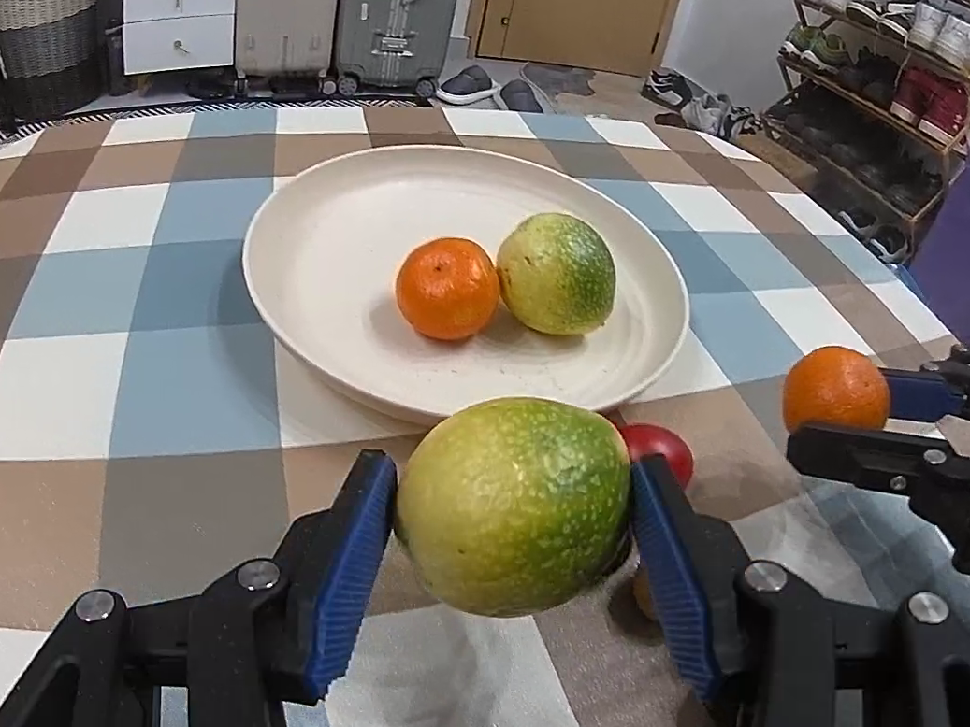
(1) will need to grip the orange seen at <446, 292>, how wide is it
In centimetres, please.
Solution: about 4.1 cm
(2) Determine the physical width of the yellow-green fruit seen at <514, 490>. In centimetres, please.
Solution: about 4.6 cm
